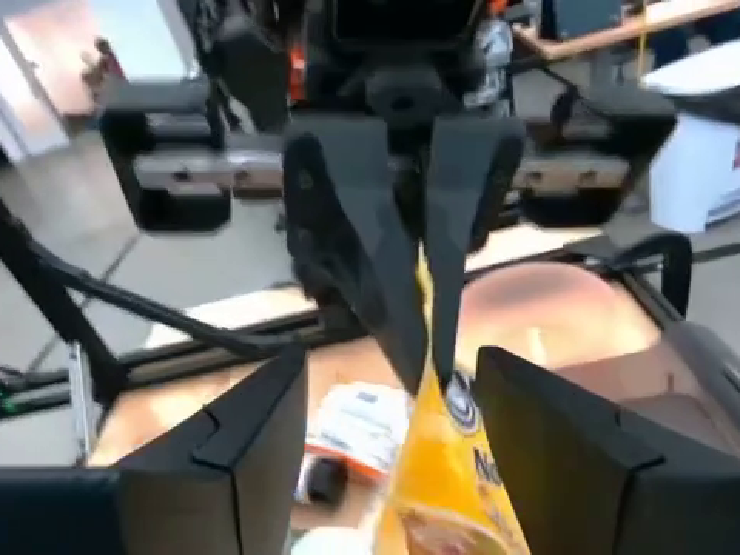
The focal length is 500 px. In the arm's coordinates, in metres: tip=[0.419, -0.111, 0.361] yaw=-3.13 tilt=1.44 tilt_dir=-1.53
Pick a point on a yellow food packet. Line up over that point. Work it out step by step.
Yellow food packet: pixel (449, 514)
Going straight down, the gripper lands at: (404, 411)
Offset right in the picture ≈ 0.005 m
Offset up in the picture ≈ -0.017 m
Picture right, in the arm's axes = (cos(yaw), sin(yaw)) = (cos(-3.13), sin(-3.13)) = (-1.000, -0.012)
Picture up, in the arm's axes = (-sin(yaw), cos(yaw)) = (0.012, -1.000)
Move = offset right × picture right + offset up × picture up = 0.005 × (-1.000, -0.012) + (-0.017) × (0.012, -1.000) = (-0.005, 0.017) m
Goal = tip + move = (0.419, -0.111) + (-0.005, 0.017) = (0.414, -0.094) m
Length of the move = √((-0.005)² + 0.017²) = 0.018 m
Lined up before moving (within 0.02 m)? 0.018 < 0.02, so yes
